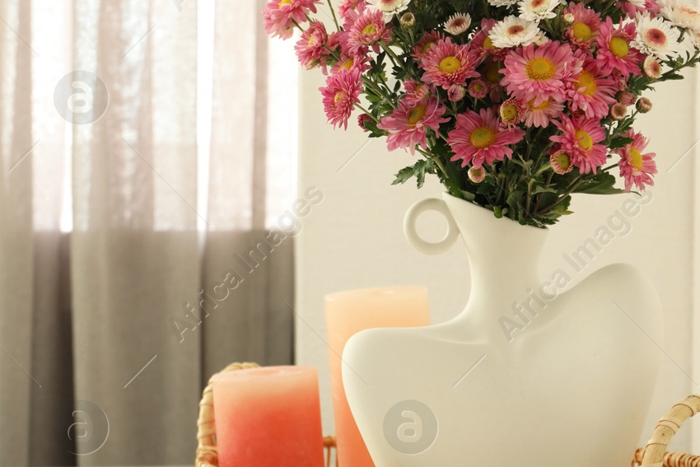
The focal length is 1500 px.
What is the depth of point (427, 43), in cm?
94.2
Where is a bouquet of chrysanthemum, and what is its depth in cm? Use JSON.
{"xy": [502, 37], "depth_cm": 90.8}
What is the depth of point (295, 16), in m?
0.99
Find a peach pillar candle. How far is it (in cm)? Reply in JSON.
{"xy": [340, 331], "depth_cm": 108.1}
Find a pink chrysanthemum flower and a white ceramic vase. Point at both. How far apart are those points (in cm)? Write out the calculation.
Pink chrysanthemum flower: at (481, 139), depth ~ 93.0 cm
White ceramic vase: at (509, 372), depth ~ 95.1 cm
Offset across the image ~ 14.8 cm
Depth offset = 95.1 - 93.0 = 2.1 cm
Distance = sqrt(offset across the image**2 + depth offset**2) = sqrt(14.8**2 + 2.1**2) = 14.9 cm
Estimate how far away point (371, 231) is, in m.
1.43
